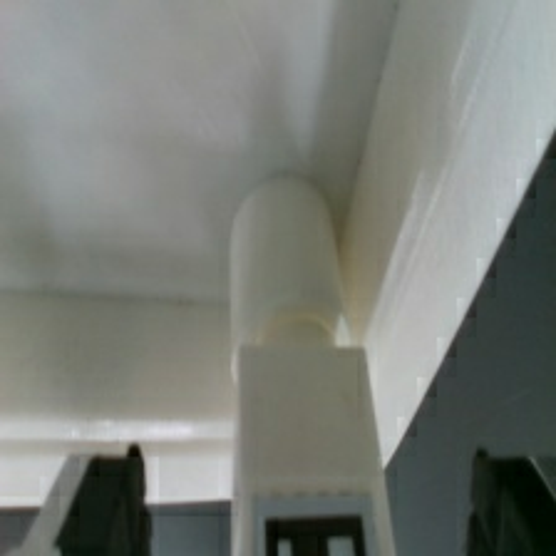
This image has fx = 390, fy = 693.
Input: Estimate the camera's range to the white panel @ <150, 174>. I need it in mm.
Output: About 109 mm
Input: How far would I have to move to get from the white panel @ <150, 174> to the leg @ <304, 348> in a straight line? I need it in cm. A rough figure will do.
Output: About 5 cm
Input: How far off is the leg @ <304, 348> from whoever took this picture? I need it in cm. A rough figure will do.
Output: About 9 cm
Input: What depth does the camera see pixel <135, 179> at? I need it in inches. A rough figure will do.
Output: About 4 in
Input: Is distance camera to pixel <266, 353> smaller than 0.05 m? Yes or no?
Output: No
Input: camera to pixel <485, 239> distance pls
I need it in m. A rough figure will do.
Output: About 0.09 m
